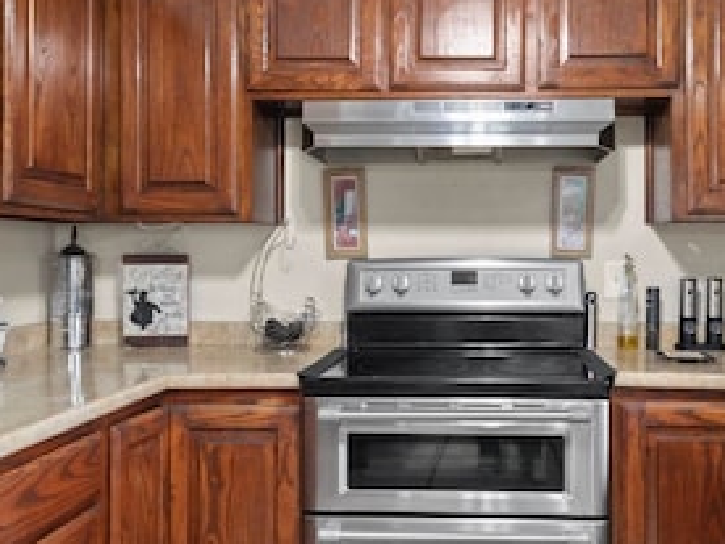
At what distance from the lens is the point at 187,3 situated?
2.54m

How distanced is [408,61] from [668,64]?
2.49 feet

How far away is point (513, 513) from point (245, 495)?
27.1 inches

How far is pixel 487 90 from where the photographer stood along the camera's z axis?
241cm

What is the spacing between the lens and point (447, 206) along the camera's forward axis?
2.74 m

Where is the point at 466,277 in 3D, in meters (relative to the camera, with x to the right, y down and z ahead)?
(0.33, 0.01, 2.58)

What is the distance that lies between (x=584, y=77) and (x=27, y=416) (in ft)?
5.49

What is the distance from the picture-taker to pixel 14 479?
157 cm

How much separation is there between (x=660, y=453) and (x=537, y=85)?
1085mm

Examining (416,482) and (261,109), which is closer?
(416,482)

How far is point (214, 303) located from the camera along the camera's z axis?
2.87m

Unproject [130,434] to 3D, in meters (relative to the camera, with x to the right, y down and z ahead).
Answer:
(-0.53, 0.38, 2.04)

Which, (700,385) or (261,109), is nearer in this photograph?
(700,385)

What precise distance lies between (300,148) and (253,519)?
3.95 ft

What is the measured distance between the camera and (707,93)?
91.2 inches

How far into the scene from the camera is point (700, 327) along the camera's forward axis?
2540mm

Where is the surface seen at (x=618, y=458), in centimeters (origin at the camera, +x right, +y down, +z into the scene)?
(66, 47, 208)

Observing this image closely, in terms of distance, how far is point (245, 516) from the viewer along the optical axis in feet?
7.28

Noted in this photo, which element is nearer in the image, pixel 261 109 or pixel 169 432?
pixel 169 432

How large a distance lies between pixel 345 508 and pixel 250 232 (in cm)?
107

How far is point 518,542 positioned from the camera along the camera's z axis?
207cm
